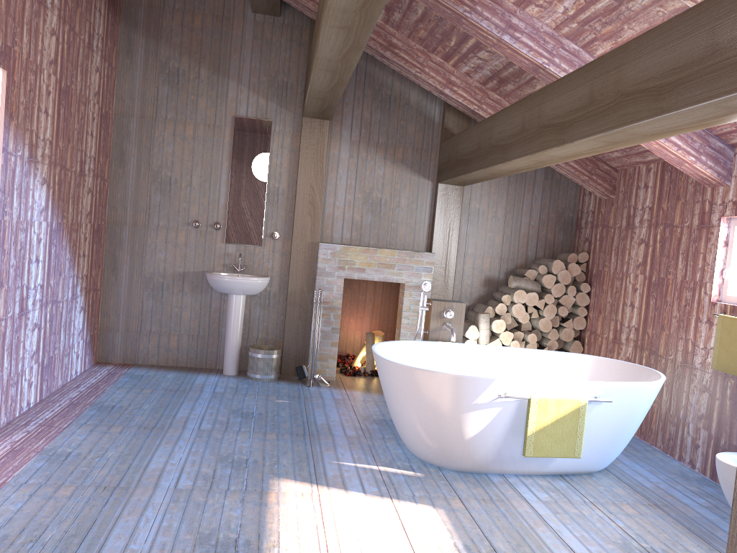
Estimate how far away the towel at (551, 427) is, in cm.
373.9
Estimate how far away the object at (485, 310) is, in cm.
623.9
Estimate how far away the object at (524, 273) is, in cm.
633.2
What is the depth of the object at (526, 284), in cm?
613.0
